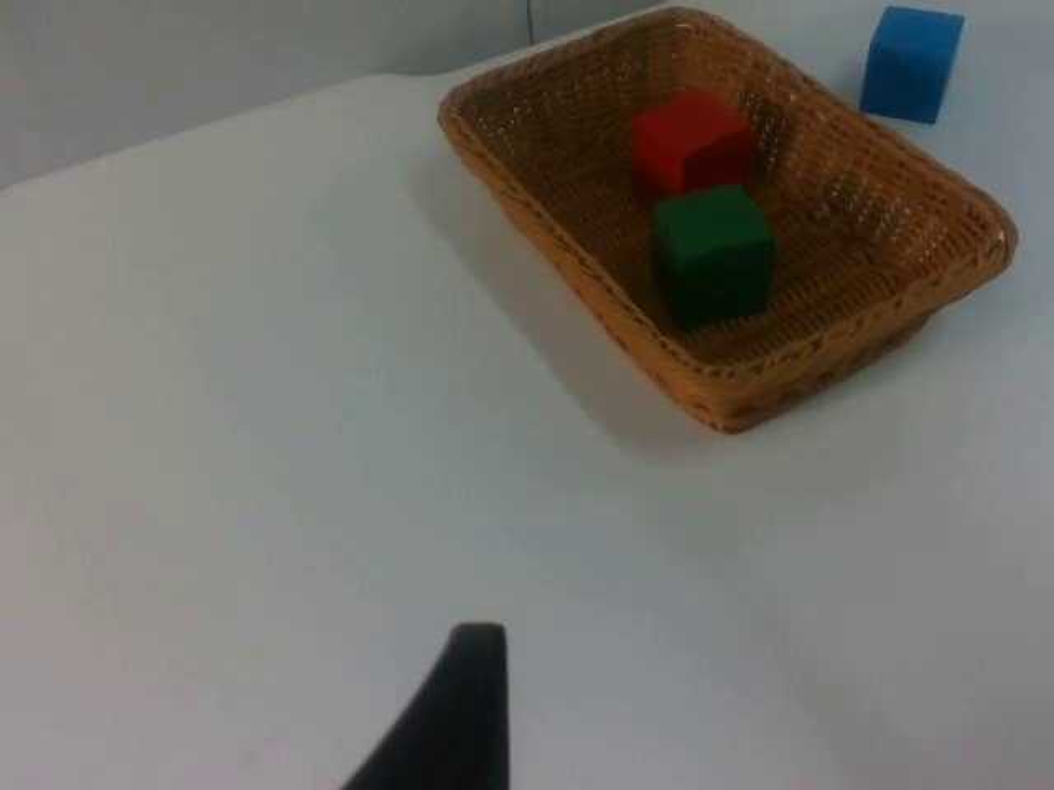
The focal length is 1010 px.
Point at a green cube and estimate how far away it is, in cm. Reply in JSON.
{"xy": [715, 246], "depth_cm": 49.8}
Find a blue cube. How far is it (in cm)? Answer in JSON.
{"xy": [916, 41], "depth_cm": 62.4}
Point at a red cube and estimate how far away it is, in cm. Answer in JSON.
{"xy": [694, 140], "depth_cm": 55.7}
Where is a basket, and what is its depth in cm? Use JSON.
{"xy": [886, 237], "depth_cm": 54.6}
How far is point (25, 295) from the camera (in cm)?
60.8
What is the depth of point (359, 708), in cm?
42.1
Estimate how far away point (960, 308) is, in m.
0.54
